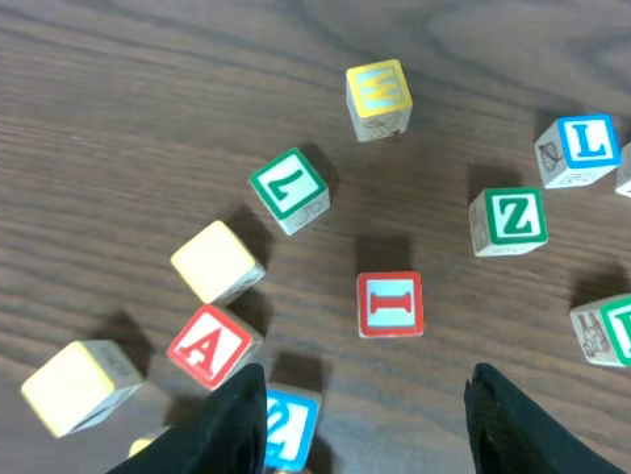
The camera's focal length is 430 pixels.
Prompt: If this picture were rotated 180 degrees, would the red-framed cube at (x=391, y=308) end up to the left or right of the yellow-faced block at (x=75, y=390)?
A) left
B) right
Response: A

Prompt: When a scanner sweeps this picture from top to bottom, does it reach the red-framed cube at (x=391, y=308) later than the yellowish cube at (x=379, y=99)?
A) no
B) yes
Response: B

Prompt: If the green-framed cube at (x=288, y=184) tows the red-framed cube at (x=391, y=308) behind it, which way is the pair heading in the image, left or right?
A) right
B) left
Response: B

Prompt: If the yellow-faced block at (x=75, y=390) is going to bump into the yellowish cube at (x=379, y=99) by moving sideways, it has to move which way in the picture, right or left?
A) right
B) left
Response: A

